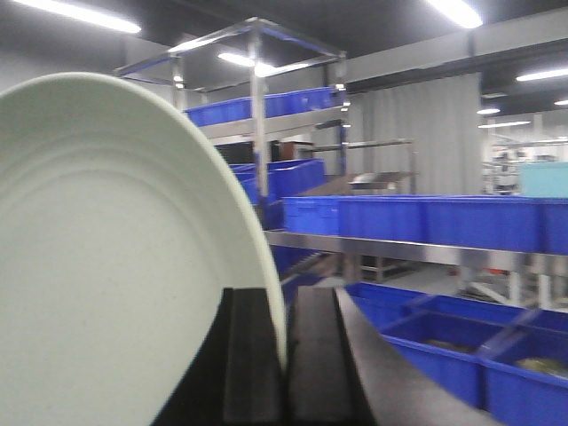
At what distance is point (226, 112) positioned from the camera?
90.23 inches

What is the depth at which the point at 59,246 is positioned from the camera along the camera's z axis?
18.4cm

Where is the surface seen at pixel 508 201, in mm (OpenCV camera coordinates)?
(649, 7, 1275)

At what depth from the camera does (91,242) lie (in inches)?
7.06

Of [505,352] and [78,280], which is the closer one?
[78,280]

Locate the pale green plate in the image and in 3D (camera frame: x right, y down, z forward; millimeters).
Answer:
(107, 267), at (-71, 28, 177)

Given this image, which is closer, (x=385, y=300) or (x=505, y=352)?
(x=505, y=352)

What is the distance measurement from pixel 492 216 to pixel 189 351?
1378 millimetres

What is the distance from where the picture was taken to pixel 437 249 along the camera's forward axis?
1419 mm

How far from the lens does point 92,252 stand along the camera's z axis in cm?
17.9

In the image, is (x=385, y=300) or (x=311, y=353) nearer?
(x=311, y=353)

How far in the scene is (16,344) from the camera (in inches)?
7.32

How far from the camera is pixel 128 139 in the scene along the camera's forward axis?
163 mm

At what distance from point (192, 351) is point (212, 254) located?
36mm

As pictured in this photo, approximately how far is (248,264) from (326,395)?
66 mm

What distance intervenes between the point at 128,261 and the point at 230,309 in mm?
85

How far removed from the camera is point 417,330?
167.1 centimetres

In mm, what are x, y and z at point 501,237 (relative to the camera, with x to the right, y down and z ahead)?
(663, 118, 1343)
